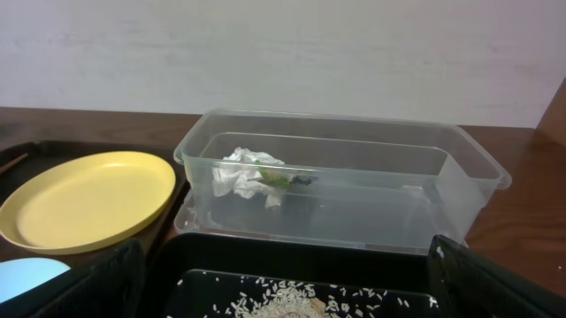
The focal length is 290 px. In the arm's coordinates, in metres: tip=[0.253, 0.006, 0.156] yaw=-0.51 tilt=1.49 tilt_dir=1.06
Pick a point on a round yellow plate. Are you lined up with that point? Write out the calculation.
Round yellow plate: at (93, 200)
Going straight down, the gripper lands: below the picture
Gap right in the picture ≈ -0.236 m
Gap up in the picture ≈ 0.220 m
Picture right, in the arm's axes = (cos(yaw), sin(yaw)) = (cos(-0.51), sin(-0.51)) = (0.873, -0.488)
Picture up, in the arm's axes = (-sin(yaw), cos(yaw)) = (0.488, 0.873)
Move = gap right × picture right + gap up × picture up = -0.236 × (0.873, -0.488) + 0.220 × (0.488, 0.873) = (-0.099, 0.307) m
New position = tip + move = (0.253, 0.006) + (-0.099, 0.307) = (0.154, 0.313) m
Distance to move = √((-0.099)² + 0.307²) = 0.323 m
Lined up (within 0.02 m)? 0.323 ≥ 0.02, so no
